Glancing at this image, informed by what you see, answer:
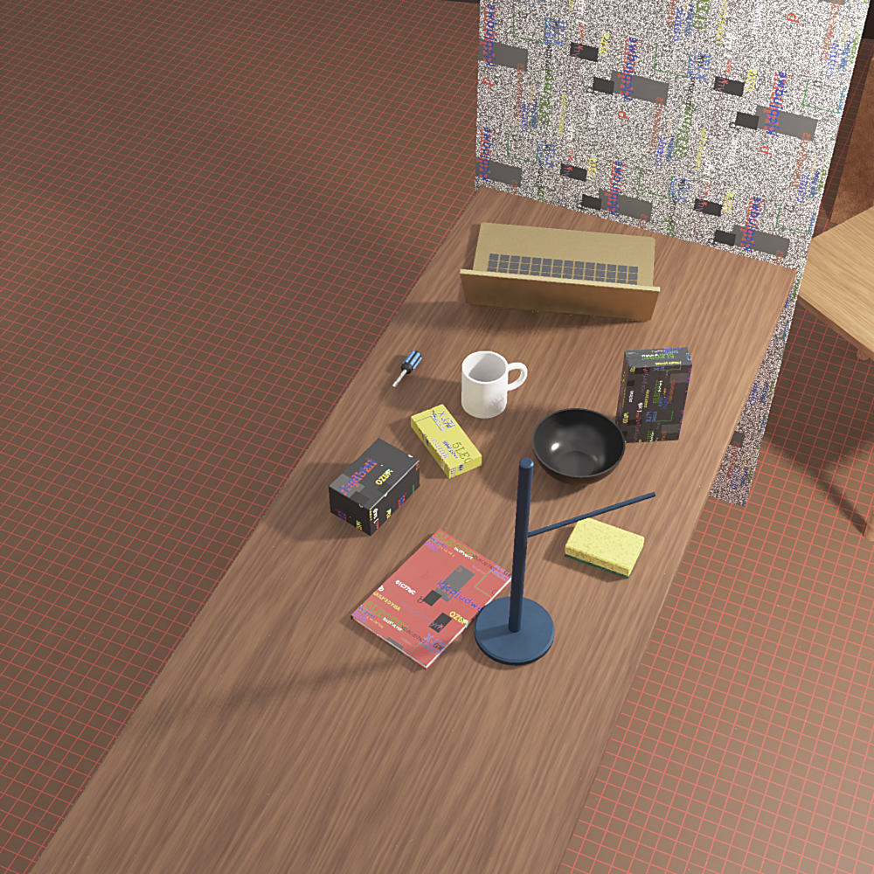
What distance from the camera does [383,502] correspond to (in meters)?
2.21

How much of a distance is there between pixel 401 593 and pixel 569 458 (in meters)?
0.37

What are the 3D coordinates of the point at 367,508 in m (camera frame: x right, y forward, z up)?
(-0.102, 2.182, -0.105)

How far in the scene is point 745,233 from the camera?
2.63 metres

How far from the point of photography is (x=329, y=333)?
346.6cm

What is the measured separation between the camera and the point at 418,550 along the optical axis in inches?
86.38

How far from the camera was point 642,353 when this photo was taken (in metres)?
2.25

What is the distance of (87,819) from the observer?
191.0 cm

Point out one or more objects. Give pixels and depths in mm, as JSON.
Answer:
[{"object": "screwdriver", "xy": [408, 365], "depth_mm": 2443}, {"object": "book", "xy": [432, 599], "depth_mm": 2134}]

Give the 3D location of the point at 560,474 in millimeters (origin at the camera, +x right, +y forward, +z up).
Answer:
(186, 2237, -56)

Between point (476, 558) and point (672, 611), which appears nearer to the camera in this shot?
point (476, 558)

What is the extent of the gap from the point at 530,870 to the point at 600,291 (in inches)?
37.23

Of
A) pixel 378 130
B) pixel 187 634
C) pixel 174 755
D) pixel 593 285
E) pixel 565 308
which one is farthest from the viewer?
pixel 378 130

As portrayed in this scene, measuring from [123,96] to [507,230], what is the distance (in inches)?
71.62

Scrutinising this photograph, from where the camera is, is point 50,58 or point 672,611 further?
point 50,58

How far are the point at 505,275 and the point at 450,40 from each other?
83.73 inches

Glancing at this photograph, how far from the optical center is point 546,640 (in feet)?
6.83

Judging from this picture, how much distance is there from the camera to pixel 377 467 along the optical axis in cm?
223.6
